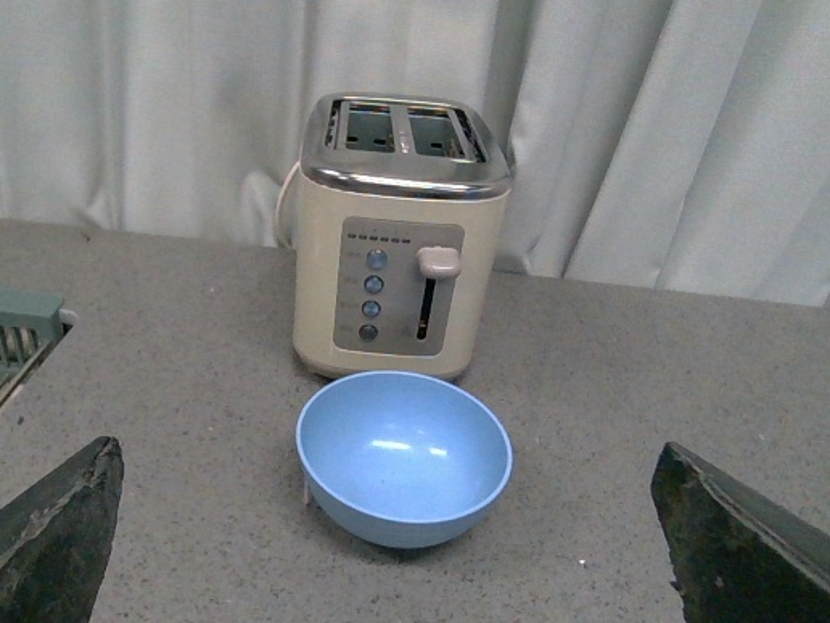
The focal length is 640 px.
* **the blue bowl real width:** 130 mm.
* **the blue bowl z distance from camera:** 461 mm.
* **depth reading for the cream toaster:** 431 mm.
